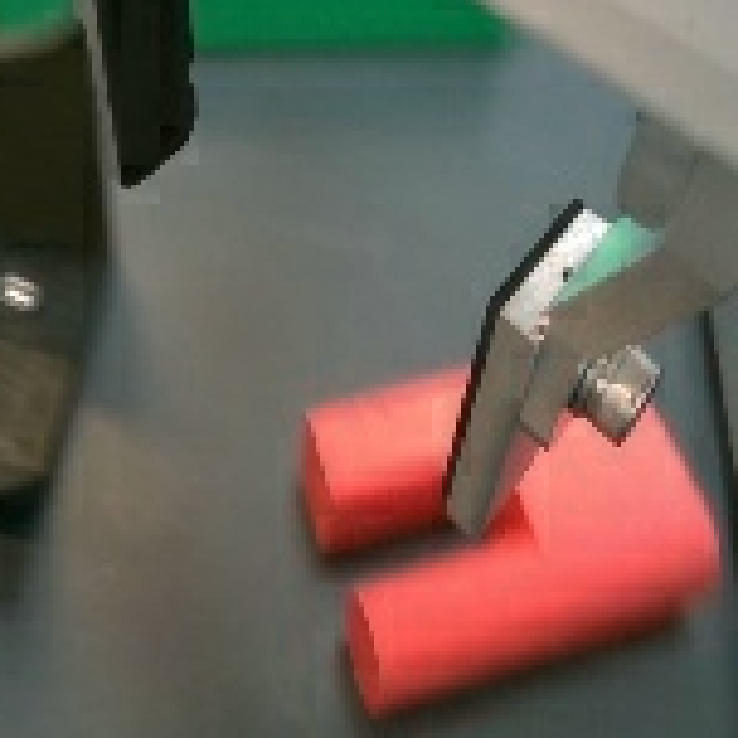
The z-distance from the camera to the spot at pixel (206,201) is 0.281 m.
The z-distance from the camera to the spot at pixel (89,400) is 0.229 m.
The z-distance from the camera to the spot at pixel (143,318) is 0.249 m.
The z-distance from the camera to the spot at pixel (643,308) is 0.107 m.
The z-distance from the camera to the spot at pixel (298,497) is 0.226 m.
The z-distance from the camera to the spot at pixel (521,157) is 0.324 m.
